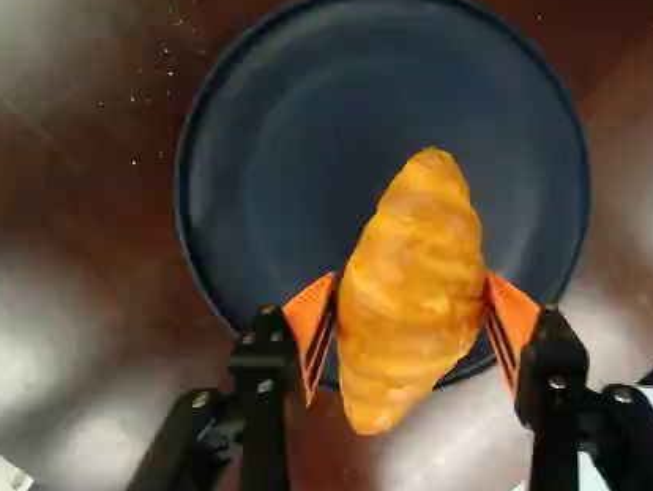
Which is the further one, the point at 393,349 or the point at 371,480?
the point at 371,480

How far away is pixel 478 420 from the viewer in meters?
0.274

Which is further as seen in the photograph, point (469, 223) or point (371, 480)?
point (371, 480)

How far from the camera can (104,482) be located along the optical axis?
324 millimetres

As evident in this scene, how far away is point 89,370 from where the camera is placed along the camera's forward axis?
303mm

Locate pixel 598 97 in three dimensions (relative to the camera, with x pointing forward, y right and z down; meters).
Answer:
(0.210, 0.176, -0.098)

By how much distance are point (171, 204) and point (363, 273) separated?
0.159 m

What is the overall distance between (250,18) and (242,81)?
0.041 metres

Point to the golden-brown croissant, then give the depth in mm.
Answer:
(414, 286), 155 mm

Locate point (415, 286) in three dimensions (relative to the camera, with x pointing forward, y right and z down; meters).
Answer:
(0.155, 0.037, 0.017)

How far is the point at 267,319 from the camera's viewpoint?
146 mm

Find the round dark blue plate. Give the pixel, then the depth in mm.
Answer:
[308, 120], 236 mm

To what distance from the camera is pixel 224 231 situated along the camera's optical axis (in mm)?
257

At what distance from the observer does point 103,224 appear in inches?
10.88

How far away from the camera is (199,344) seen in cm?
28.8

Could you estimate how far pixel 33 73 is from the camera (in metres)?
0.260

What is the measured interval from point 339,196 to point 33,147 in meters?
0.191

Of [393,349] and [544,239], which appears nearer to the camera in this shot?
[393,349]

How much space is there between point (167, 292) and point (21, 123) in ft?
0.442
